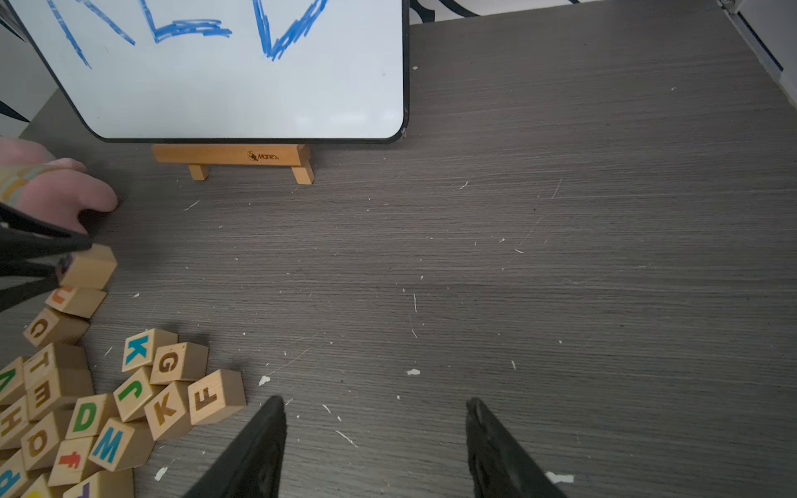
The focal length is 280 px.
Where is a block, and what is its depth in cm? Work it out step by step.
Location: (217, 398)
Edges: (212, 373), (219, 420)
Size in pixels = sqrt((219 - 212)^2 + (420 - 373)^2) = 48 px
Actual size ≈ 3.7 cm
Depth = focal length * actual size / size in pixels = 280 * 3.7 / 48 = 21.6 cm
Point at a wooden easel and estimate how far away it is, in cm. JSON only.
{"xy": [197, 156], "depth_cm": 32.8}
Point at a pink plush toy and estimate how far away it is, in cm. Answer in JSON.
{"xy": [70, 191], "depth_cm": 33.5}
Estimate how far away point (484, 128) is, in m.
0.336
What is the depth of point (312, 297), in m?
0.282
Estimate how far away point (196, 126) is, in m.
0.331
